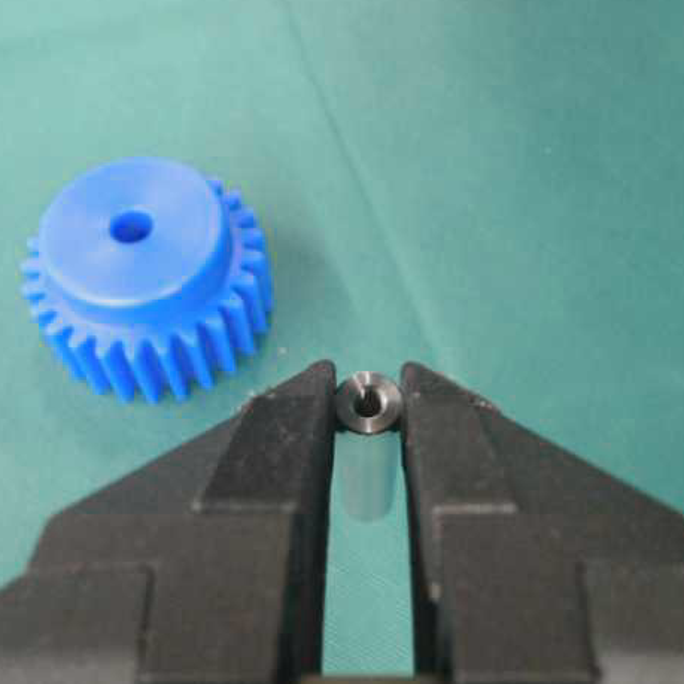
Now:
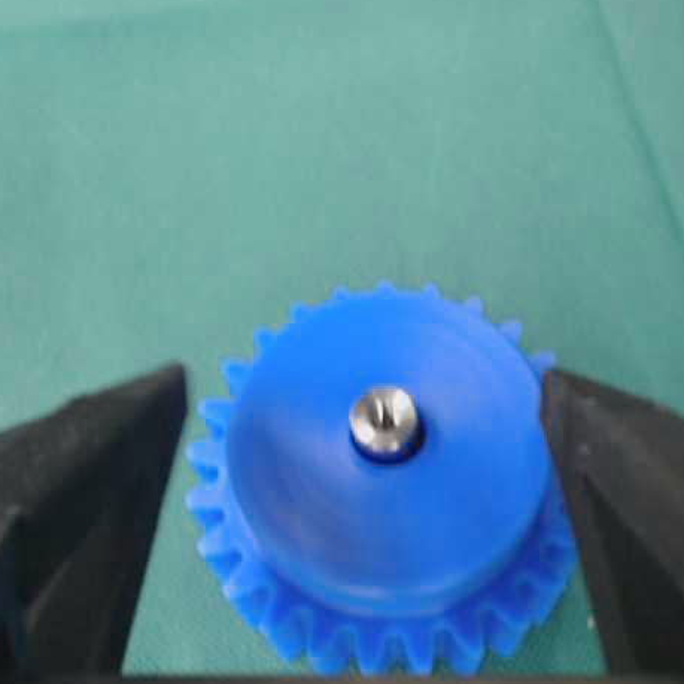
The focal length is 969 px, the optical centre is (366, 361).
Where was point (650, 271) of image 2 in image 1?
[321, 161]
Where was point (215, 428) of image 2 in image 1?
[35, 248]
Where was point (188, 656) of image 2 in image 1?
[35, 398]
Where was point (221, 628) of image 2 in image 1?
[55, 381]
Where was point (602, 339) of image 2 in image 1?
[290, 201]
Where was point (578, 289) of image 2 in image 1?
[276, 175]
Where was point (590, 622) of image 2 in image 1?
[281, 350]
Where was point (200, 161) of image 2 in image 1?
[30, 126]
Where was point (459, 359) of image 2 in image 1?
[171, 187]
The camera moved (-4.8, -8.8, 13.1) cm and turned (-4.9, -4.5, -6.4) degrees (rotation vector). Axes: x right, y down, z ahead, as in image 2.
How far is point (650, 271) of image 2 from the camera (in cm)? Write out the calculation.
Same point in image 1: (321, 161)
Lens distortion: small
Corrected for the turn = (321, 161) rotated by (4.9, 4.5, 6.4) degrees = (425, 73)
Shift in x = 425 − 650 = -225 px
Pixels from centre = 425 − 366 = 59 px
Depth = (focal length × move right − pixels from centre × move ahead) / shift = (969 × (-4.8) − 59 × 13.1) / (-225) = (-4651.2 − 772.9) / (-225) = -5424.1 / (-225) = 24.1 cm
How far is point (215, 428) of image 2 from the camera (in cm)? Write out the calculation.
Same point in image 1: (35, 248)
Lens distortion: small
Corrected for the turn = (35, 248) rotated by (4.9, 4.5, 6.4) degrees = (133, 135)
Shift in y = 135 − 428 = -293 px
Pixels from centre = 135 − 361 = -226 px
Depth = (focal length × move down − pixels from centre × move ahead) / shift = (969 × (-8.8) − (-226) × 13.1) / (-293) = (-8527.2 − (-2960.6)) / (-293) = -5566.6 / (-293) = 19.0 cm
